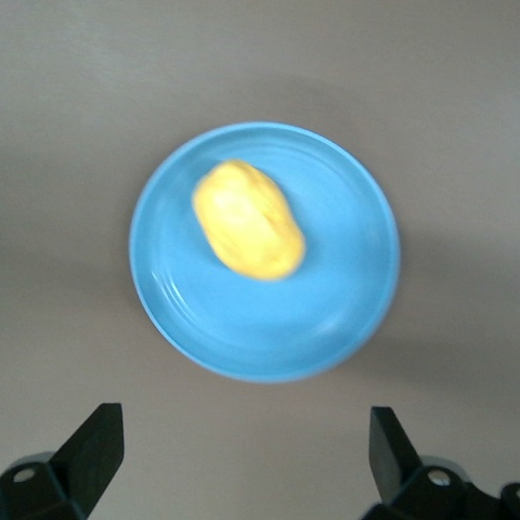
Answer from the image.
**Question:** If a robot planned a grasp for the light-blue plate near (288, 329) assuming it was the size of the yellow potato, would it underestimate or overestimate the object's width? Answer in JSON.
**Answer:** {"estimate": "underestimate"}

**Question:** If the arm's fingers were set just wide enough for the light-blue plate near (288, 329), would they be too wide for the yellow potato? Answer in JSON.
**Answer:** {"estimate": "yes"}

